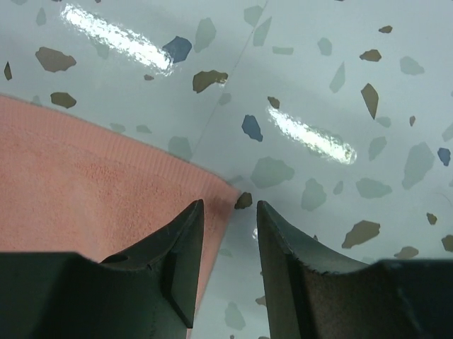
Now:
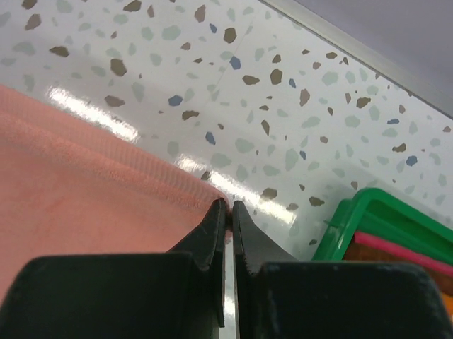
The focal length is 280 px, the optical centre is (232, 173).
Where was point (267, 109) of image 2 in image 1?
[379, 57]
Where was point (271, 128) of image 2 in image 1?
[382, 101]
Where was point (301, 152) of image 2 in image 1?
[441, 150]
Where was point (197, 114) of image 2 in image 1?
[225, 77]
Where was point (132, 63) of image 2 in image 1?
out of view
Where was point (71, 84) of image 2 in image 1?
out of view
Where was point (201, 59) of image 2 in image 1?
out of view
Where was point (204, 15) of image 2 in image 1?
out of view
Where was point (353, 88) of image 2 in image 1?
out of view
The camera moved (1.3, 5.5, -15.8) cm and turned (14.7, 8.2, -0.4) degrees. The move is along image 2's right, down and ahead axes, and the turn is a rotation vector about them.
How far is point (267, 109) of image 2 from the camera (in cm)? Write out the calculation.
Match in image 1: (379, 57)
Lens distortion: small
Corrected for the turn = (379, 57) rotated by (-14.7, -8.2, 0.4) degrees = (324, 140)
Shift in x = 324 − 267 = 57 px
Pixels from centre = 324 − 232 = 92 px
Depth = (focal length × move right − pixels from centre × move ahead) ÷ shift = (280 × 1.3 − 92 × (-15.8)) ÷ 57 = (364 − (-1453.6)) ÷ 57 = 1817.6 ÷ 57 = 31.9 cm
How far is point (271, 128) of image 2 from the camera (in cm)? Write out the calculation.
Match in image 1: (382, 101)
Lens distortion: small
Corrected for the turn = (382, 101) rotated by (-14.7, -8.2, 0.4) degrees = (330, 177)
Shift in x = 330 − 271 = 59 px
Pixels from centre = 330 − 232 = 98 px
Depth = (focal length × move right − pixels from centre × move ahead) ÷ shift = (280 × 1.3 − 98 × (-15.8)) ÷ 59 = (364 − (-1548.4)) ÷ 59 = 1912.4 ÷ 59 = 32.4 cm
